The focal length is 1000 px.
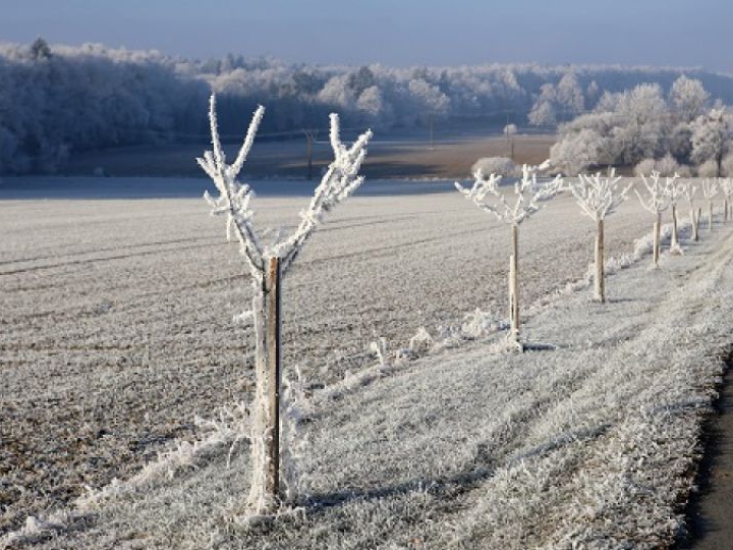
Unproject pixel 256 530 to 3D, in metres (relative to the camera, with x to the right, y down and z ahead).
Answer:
(-0.98, 2.27, 8.91)

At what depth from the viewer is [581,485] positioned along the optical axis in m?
9.39

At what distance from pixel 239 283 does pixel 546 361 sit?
1550 centimetres

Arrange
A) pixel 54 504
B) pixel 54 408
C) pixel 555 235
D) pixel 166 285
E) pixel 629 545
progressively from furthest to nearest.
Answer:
pixel 555 235
pixel 166 285
pixel 54 408
pixel 54 504
pixel 629 545

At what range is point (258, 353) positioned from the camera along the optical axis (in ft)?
30.8

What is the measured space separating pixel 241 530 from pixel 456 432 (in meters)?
3.59

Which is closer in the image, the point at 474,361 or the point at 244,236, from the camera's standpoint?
the point at 244,236

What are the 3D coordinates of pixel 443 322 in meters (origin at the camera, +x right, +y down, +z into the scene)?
(1.69, 1.04, 21.95)

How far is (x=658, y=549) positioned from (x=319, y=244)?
116 feet

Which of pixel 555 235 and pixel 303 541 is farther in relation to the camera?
pixel 555 235

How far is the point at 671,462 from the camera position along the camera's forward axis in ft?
32.5

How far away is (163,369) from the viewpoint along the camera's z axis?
17224mm

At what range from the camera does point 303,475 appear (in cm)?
1014

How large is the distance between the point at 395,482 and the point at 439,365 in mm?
6426

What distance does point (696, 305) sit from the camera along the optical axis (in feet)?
68.4

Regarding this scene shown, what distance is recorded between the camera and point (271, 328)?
30.6 feet

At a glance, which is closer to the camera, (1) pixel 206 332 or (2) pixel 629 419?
(2) pixel 629 419

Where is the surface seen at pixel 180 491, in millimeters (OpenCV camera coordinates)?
(-1895, 2207, 10207)

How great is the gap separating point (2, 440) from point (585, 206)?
16.0m

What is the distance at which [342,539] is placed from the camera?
8542 millimetres

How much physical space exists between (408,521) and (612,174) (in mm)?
21156

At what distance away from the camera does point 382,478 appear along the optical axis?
10108 mm

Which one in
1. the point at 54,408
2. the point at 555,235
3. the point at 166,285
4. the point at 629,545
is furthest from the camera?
the point at 555,235
